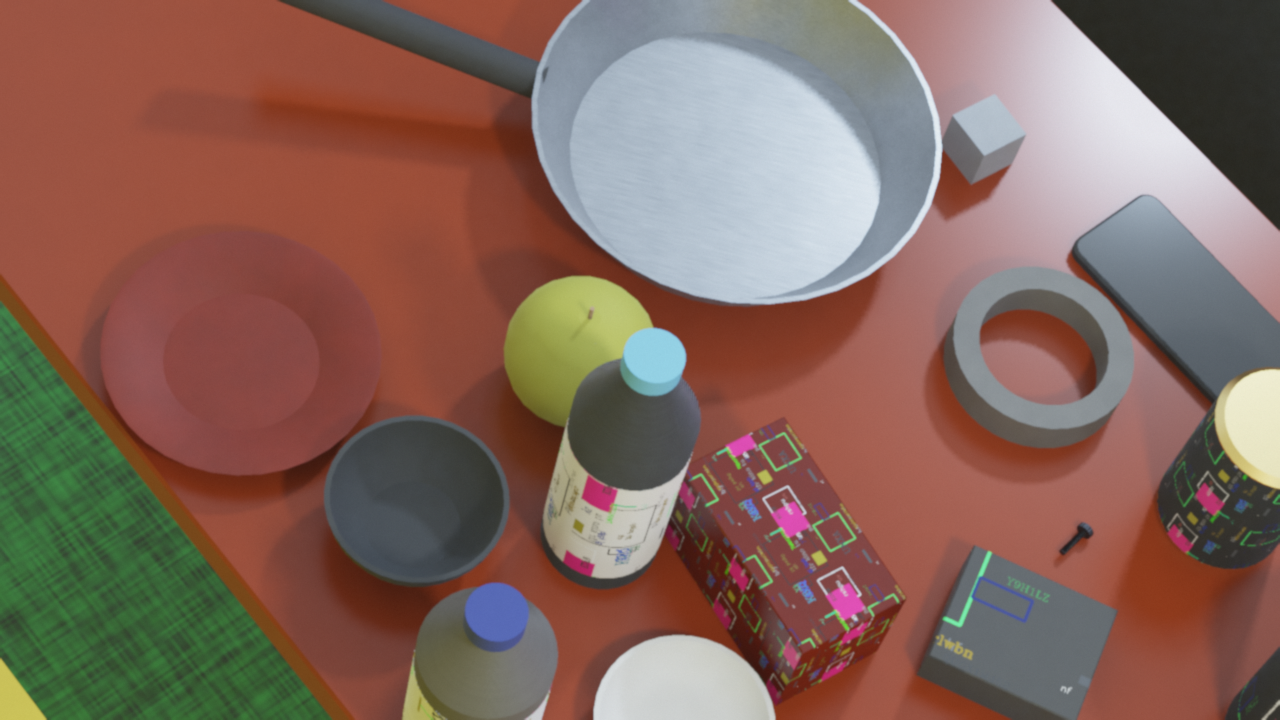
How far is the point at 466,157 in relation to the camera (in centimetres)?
160.7

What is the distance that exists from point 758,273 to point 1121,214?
228 mm

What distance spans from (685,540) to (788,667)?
9.8 centimetres

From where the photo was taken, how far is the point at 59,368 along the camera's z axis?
5.005ft

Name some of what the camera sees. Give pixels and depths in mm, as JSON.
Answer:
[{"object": "can", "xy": [1229, 477], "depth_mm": 1469}, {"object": "bowl", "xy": [416, 500], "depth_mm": 1492}]

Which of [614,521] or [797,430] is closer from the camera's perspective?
[614,521]

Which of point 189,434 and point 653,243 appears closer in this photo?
point 189,434

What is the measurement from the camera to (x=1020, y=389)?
158.5cm

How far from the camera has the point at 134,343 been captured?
1505mm

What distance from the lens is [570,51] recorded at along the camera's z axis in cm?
161.5

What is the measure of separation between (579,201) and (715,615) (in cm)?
26.3

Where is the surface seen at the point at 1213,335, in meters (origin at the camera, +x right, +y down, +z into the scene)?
(0.335, -0.014, 1.612)

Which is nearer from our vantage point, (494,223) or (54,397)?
(494,223)

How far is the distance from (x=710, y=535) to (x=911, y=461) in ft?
0.523

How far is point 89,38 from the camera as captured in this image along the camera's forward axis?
160.9 cm

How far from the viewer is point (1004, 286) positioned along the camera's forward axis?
158.9cm

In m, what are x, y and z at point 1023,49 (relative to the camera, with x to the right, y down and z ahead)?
(0.237, -0.192, 1.703)

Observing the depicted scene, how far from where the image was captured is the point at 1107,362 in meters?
1.577
